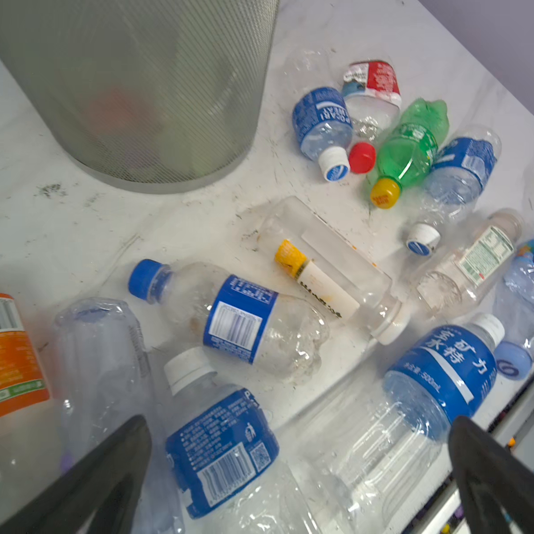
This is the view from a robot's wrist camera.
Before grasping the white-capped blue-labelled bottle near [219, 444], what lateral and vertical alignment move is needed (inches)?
You'd go 2.0 in to the left and 3.4 in down.
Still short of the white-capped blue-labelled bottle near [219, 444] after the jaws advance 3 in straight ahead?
No
